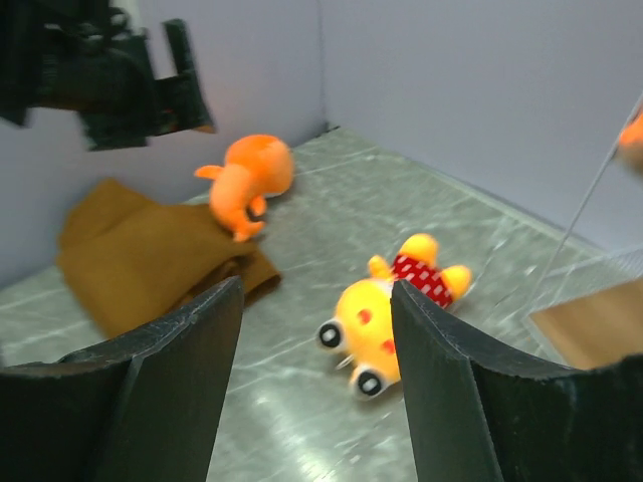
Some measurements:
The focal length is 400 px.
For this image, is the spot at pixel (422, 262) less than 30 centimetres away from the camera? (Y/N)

N.

